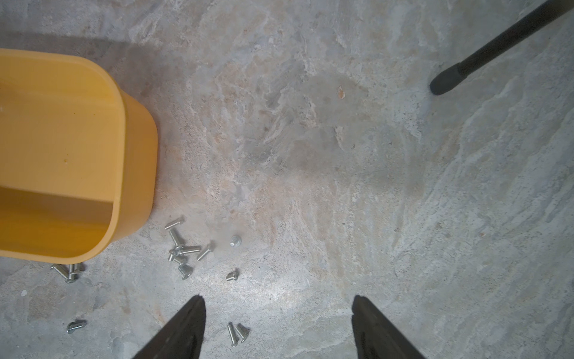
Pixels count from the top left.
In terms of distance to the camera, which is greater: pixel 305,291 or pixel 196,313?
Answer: pixel 305,291
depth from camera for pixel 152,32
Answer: 0.233 meters
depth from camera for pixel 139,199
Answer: 0.201 meters
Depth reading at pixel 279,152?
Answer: 0.226 meters
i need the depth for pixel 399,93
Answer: 0.213 meters
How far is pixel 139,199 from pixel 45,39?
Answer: 0.232 meters
